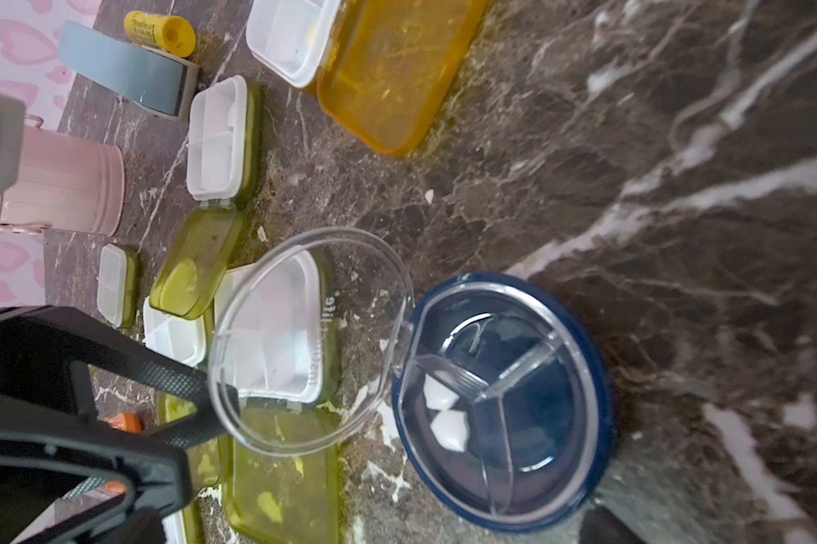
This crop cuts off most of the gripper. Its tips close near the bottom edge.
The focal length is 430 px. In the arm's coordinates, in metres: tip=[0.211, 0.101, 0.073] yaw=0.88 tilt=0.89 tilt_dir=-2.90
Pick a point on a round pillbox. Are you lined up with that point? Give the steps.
Round pillbox: at (501, 405)
Going straight down, the gripper lands at: (497, 461)
Error right in the picture ≈ -0.001 m
Error up in the picture ≈ 0.016 m
Picture right, in the arm's axes = (cos(yaw), sin(yaw)) = (cos(0.88), sin(0.88)) = (0.637, 0.771)
Picture up, in the arm's axes = (-sin(yaw), cos(yaw)) = (-0.771, 0.637)
Move = error right × picture right + error up × picture up = -0.001 × (0.637, 0.771) + 0.016 × (-0.771, 0.637) = (-0.013, 0.009) m
Goal = tip + move = (0.211, 0.101) + (-0.013, 0.009) = (0.198, 0.110) m
Distance to move = √((-0.013)² + 0.009²) = 0.016 m
Lined up (within 0.02 m)? 0.016 < 0.02, so yes
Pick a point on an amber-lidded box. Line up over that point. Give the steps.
Amber-lidded box: at (397, 42)
Going straight down, the gripper lands at: (497, 461)
Error right in the picture ≈ -0.052 m
Error up in the picture ≈ 0.149 m
Picture right, in the arm's axes = (cos(yaw), sin(yaw)) = (cos(0.88), sin(0.88)) = (0.637, 0.771)
Picture up, in the arm's axes = (-sin(yaw), cos(yaw)) = (-0.771, 0.637)
Move = error right × picture right + error up × picture up = -0.052 × (0.637, 0.771) + 0.149 × (-0.771, 0.637) = (-0.148, 0.055) m
Goal = tip + move = (0.211, 0.101) + (-0.148, 0.055) = (0.063, 0.156) m
Distance to move = √((-0.148)² + 0.055²) = 0.158 m
Lined up before the move (within 0.02 m)? 0.158 ≥ 0.02, so no
